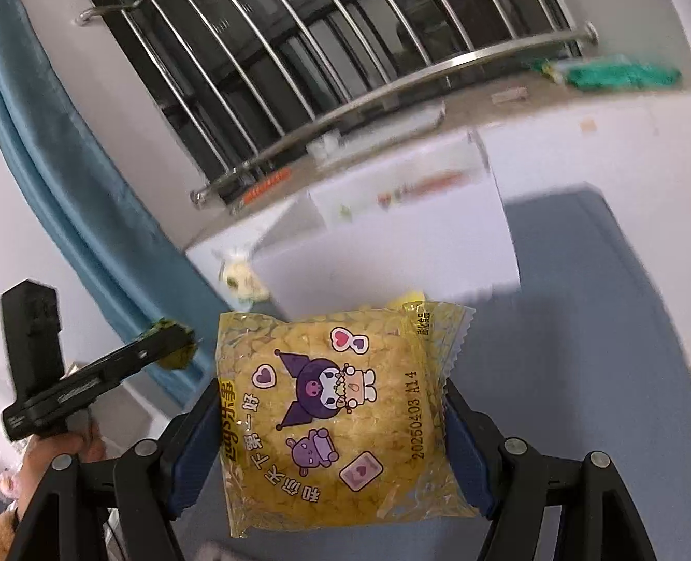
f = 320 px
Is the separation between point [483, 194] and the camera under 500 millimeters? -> yes
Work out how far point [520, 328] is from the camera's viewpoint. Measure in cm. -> 24.5 centimeters
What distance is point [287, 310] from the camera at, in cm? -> 39.1 centimeters
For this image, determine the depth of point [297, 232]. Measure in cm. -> 46.5 centimeters
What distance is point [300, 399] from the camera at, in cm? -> 9.3 centimeters
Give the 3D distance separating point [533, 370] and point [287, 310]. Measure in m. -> 0.287 meters
